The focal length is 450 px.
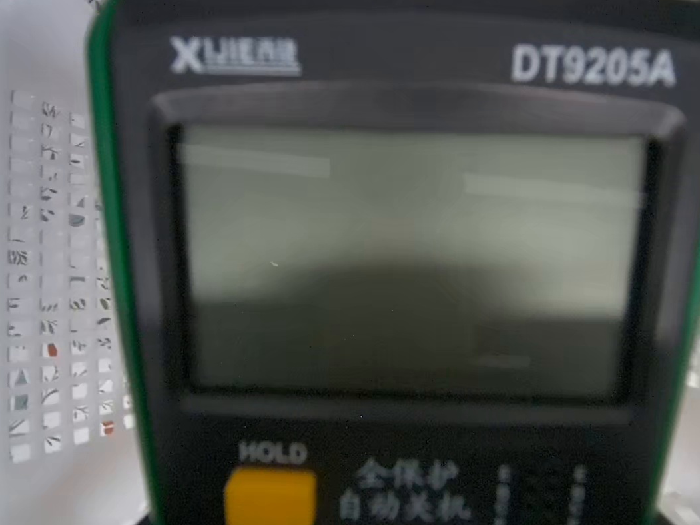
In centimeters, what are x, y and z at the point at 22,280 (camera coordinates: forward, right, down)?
(21.8, -14.7, 0.7)

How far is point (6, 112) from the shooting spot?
0.221 m

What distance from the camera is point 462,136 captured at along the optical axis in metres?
0.055

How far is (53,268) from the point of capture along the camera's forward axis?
23.1 cm

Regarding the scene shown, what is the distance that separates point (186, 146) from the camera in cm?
5.9

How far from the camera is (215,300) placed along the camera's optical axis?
6.2cm

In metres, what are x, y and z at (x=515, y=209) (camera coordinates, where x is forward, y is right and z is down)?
(0.056, 0.022, -0.006)

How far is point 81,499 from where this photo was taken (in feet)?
0.730

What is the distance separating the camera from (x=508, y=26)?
5.2cm

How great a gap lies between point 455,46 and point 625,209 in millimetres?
29

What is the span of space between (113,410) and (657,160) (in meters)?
0.267

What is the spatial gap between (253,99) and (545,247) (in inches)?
1.63

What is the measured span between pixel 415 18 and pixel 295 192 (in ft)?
0.081

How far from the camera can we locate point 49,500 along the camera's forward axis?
210mm

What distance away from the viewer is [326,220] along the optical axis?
0.059 m

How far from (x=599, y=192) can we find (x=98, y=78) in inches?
2.55

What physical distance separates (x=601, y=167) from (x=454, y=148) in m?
0.019

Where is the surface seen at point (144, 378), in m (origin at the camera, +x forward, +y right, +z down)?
(0.064, -0.028, 0.015)
